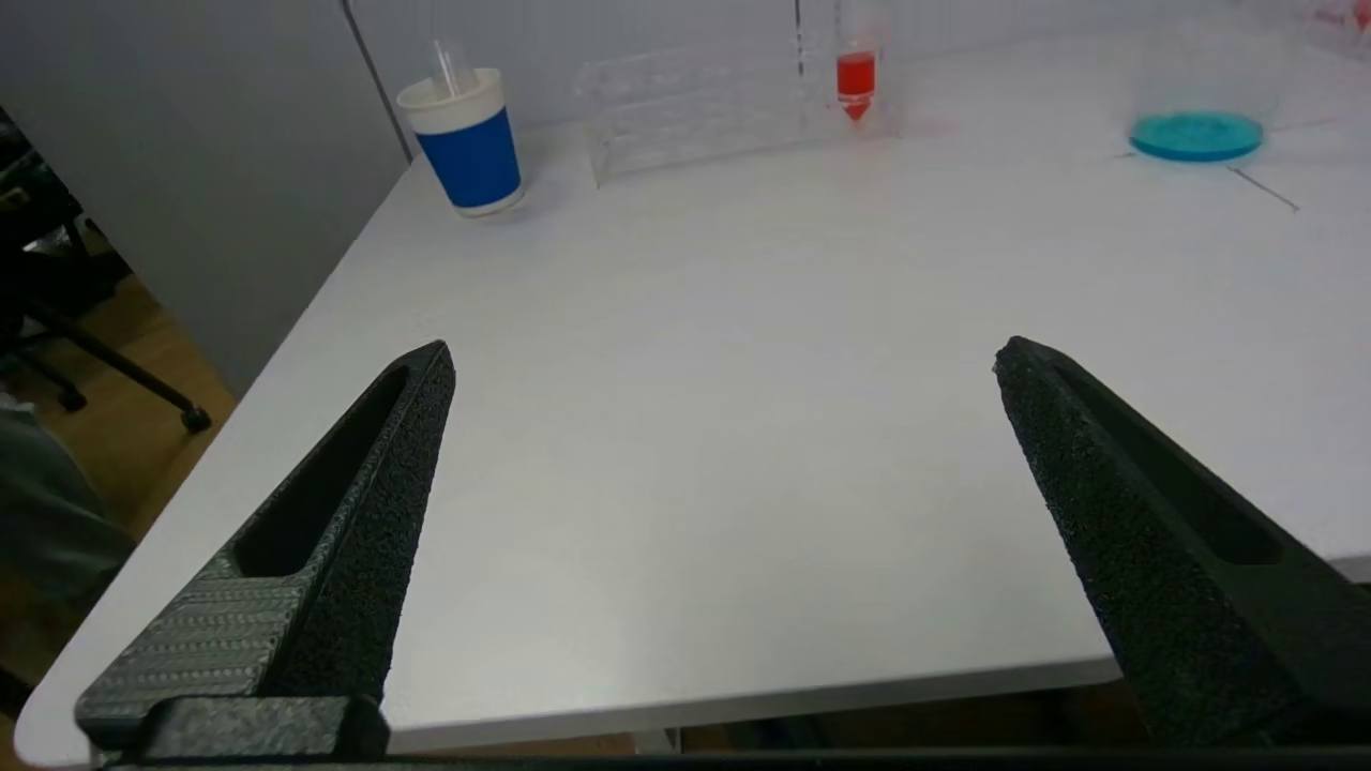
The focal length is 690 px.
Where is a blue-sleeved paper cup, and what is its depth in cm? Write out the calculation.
Location: (458, 124)
Edge pixels: (449, 94), (475, 215)
Span in pixels = sqrt((475 - 449)^2 + (215 - 94)^2) = 124 px
Physical span: about 9.3 cm
Distance = focal length * physical span / span in pixels = 690 * 9.3 / 124 = 51.8 cm
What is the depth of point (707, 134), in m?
0.561
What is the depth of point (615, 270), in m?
0.451
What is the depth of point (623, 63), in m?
0.666
